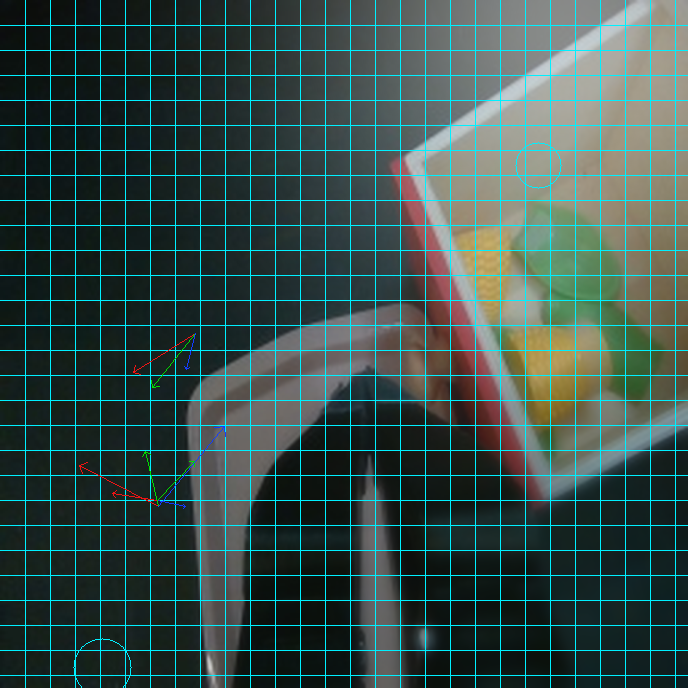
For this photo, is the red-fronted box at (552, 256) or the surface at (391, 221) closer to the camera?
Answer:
red-fronted box at (552, 256)
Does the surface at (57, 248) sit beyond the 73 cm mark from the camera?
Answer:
No
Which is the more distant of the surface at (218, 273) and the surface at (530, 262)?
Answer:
surface at (218, 273)
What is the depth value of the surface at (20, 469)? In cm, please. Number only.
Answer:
29.0
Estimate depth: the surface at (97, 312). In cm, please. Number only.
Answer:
30.5
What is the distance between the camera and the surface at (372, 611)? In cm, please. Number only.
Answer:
22.6
